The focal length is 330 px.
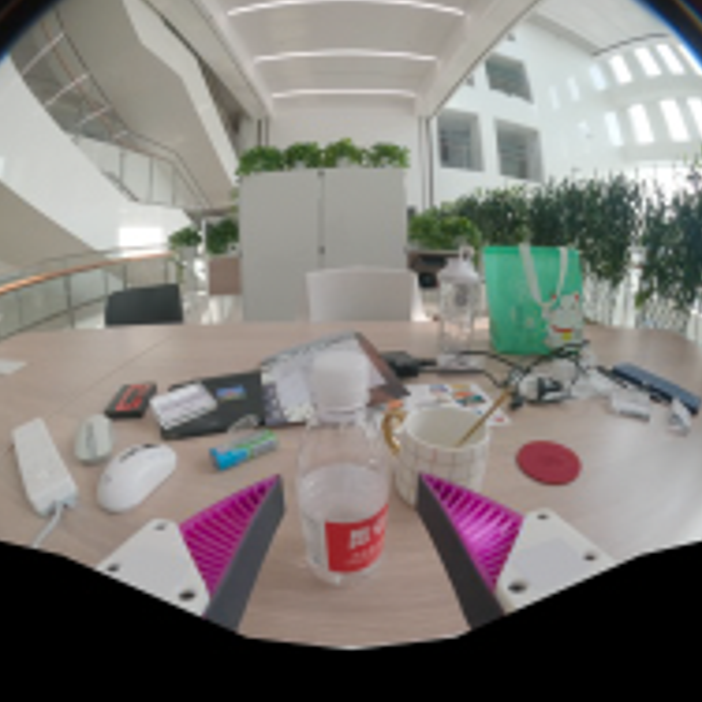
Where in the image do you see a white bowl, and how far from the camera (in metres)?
(438, 416), 0.318 metres

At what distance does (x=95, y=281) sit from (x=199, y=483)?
4.509 meters

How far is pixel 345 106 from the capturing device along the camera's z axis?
19.517ft

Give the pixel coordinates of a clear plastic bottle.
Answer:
[341,479]

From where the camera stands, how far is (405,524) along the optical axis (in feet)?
0.867

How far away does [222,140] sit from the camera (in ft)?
17.492

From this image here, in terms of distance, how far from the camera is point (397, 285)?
106.7 cm

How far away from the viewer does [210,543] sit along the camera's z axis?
87 mm

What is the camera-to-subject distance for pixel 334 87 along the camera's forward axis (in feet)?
18.509

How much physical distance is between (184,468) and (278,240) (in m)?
2.833

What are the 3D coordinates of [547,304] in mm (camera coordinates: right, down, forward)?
(431, -103, 620)

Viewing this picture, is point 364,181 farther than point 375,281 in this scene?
Yes

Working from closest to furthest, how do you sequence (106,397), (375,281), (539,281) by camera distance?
(106,397) → (539,281) → (375,281)

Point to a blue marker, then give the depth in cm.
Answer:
(244, 449), 34.6 cm

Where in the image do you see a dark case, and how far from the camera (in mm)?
(240, 412), 446 mm

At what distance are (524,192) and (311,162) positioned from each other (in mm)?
2590

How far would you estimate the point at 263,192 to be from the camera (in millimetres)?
2717

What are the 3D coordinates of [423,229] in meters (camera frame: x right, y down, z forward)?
(0.688, -1.151, 2.896)

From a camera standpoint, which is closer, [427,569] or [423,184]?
[427,569]

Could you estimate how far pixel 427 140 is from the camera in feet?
19.285

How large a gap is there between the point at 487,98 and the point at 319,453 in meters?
7.996

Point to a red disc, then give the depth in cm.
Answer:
[547, 464], 32.3 cm

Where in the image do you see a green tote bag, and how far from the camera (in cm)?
[532, 293], 62.6 cm
